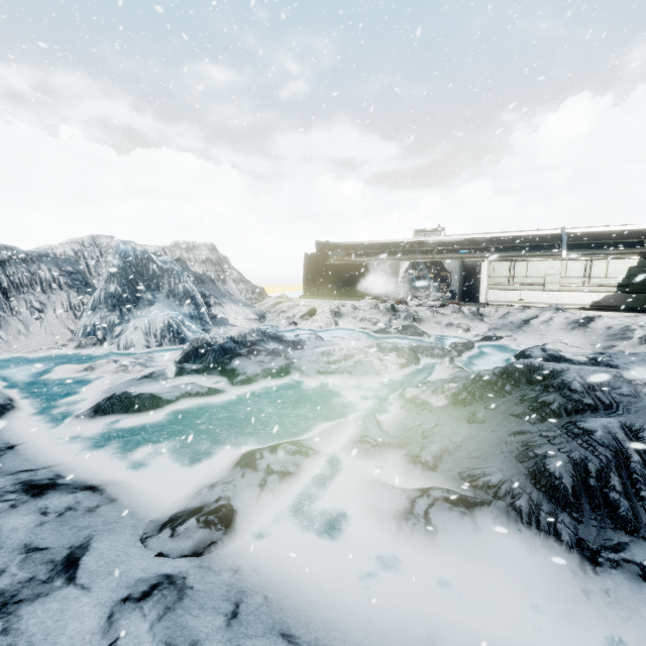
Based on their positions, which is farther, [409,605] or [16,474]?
[16,474]

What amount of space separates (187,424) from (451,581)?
21.9 ft

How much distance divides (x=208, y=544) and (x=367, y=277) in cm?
2196

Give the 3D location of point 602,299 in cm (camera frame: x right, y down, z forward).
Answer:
(1512, -129, 1750)

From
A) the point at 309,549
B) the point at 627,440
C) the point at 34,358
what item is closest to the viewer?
the point at 309,549

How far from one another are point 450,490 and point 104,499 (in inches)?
217

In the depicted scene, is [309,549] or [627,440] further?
[627,440]

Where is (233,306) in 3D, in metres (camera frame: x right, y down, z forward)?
(-6.20, -1.16, 22.42)

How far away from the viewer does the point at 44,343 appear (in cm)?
1567

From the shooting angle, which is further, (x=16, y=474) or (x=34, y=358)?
(x=34, y=358)

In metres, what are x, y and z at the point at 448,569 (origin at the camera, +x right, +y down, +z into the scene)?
(1.61, 3.16, 4.13)

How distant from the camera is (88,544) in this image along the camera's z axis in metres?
4.07

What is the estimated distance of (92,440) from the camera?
7.39m

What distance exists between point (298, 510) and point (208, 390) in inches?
203

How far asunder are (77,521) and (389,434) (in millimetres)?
5436

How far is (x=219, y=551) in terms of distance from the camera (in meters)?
4.25

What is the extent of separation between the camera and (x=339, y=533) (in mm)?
4793

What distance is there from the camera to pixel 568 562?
159 inches

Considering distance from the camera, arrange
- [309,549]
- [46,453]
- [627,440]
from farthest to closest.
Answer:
[46,453] > [627,440] > [309,549]

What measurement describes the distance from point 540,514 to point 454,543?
4.34 ft

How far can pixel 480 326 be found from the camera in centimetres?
1728

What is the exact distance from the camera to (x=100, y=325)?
16406 millimetres

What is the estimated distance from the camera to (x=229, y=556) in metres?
4.18
